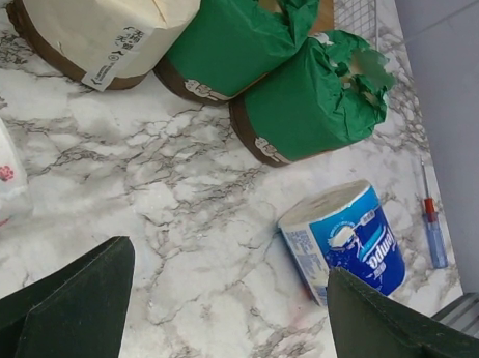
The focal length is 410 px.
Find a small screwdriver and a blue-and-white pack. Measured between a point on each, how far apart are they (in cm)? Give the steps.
Small screwdriver: pixel (435, 241), depth ≈ 68.1 cm
Blue-and-white pack: pixel (337, 227), depth ≈ 39.9 cm
Difference across the image ≈ 23.3 cm
Depth difference = 68.1 - 39.9 = 28.2 cm
Total distance = √(difference across the image² + depth difference²) = √(23.3² + 28.2²) = 36.6 cm
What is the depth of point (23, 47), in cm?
32.6
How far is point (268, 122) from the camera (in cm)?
41.8
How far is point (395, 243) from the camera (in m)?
0.437
